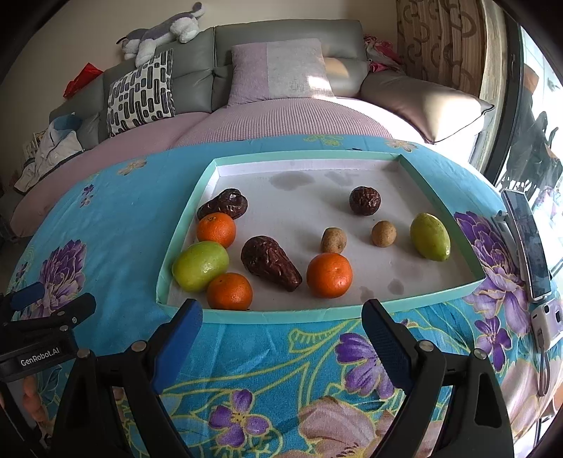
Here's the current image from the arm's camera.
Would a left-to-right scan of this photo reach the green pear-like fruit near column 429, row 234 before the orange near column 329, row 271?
no

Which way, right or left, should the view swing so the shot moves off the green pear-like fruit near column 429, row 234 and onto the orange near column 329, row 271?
left

